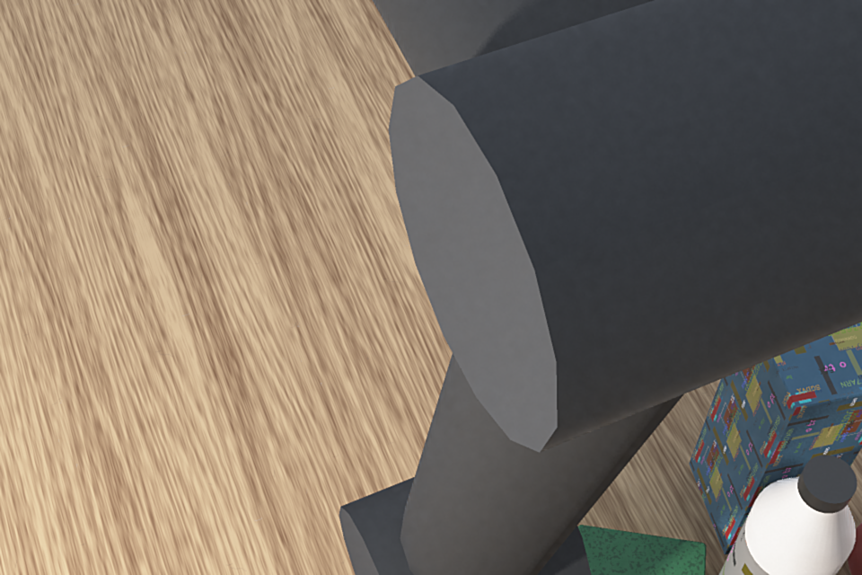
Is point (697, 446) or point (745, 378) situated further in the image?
point (697, 446)

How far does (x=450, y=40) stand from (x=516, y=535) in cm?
22.4

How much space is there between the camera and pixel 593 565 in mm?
875

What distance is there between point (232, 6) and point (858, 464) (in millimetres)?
687

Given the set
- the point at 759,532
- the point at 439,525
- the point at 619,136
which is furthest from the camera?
the point at 759,532

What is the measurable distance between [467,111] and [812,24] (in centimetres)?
8.5

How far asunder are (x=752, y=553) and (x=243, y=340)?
1.386 ft

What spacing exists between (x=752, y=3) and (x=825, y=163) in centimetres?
4.4

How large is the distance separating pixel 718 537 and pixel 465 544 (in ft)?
1.405

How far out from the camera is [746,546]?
31.27 inches

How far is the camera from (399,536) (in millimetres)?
656

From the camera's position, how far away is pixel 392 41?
1199mm

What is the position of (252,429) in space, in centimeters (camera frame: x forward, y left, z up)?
(96.7, 13.2, -10.5)

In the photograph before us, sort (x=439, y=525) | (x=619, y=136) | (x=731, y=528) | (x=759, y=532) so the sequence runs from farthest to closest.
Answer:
(x=731, y=528) > (x=759, y=532) > (x=439, y=525) > (x=619, y=136)

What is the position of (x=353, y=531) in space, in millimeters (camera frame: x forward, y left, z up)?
(679, 40, -127)

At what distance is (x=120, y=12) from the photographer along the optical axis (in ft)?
3.990

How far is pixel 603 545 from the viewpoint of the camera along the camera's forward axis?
884 millimetres

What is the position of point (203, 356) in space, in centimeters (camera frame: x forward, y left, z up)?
(100.3, 17.4, -5.3)

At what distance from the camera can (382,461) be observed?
3.127 ft

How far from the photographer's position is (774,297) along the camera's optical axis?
29.8cm

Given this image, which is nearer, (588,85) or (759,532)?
(588,85)

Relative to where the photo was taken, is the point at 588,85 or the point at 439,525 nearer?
the point at 588,85

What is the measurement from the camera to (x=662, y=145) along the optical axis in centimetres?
28.3
